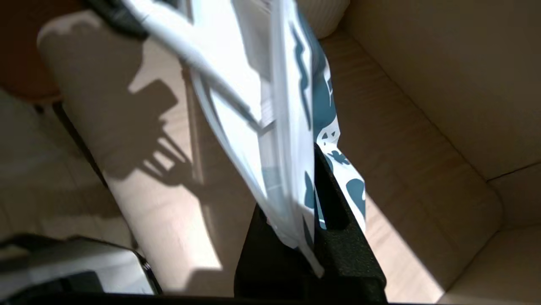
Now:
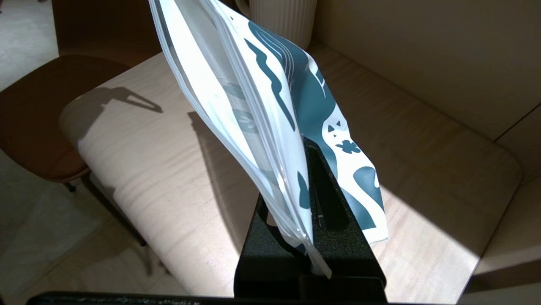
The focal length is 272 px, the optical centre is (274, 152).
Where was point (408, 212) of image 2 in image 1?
[390, 232]
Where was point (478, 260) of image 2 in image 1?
[443, 293]
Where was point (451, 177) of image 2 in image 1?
[438, 207]
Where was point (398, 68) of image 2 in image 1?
[418, 83]
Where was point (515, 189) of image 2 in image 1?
[492, 233]
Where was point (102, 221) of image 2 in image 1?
[68, 151]
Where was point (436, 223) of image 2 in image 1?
[414, 249]
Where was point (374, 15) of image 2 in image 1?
[413, 20]
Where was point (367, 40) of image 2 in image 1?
[396, 43]
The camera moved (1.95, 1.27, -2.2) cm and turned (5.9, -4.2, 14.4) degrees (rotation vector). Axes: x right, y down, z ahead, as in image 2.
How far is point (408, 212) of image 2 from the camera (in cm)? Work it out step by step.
In image 1: (390, 232)
Lens distortion: small
With the camera's turn undone = (390, 232) rotated by (-5.9, 4.2, -14.4) degrees = (440, 230)
Parallax in x = 440 − 408 = 32 px
Pixels from centre = 440 − 274 = 166 px
Depth = (focal length × move right − pixels from centre × move ahead) ÷ parallax = (272 × 1.95 − 166 × (-2.2)) ÷ 32 = (530.4 − (-365.2)) ÷ 32 = 895.6 ÷ 32 = 28.0 cm
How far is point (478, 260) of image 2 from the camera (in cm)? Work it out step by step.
In image 1: (443, 293)
Lens distortion: small
With the camera's turn undone = (443, 293) rotated by (-5.9, 4.2, -14.4) degrees = (520, 284)
Parallax in x = 520 − 478 = 42 px
Pixels from centre = 520 − 274 = 246 px
Depth = (focal length × move right − pixels from centre × move ahead) ÷ parallax = (272 × 1.95 − 246 × (-2.2)) ÷ 42 = (530.4 − (-541.2)) ÷ 42 = 1071.6 ÷ 42 = 25.5 cm
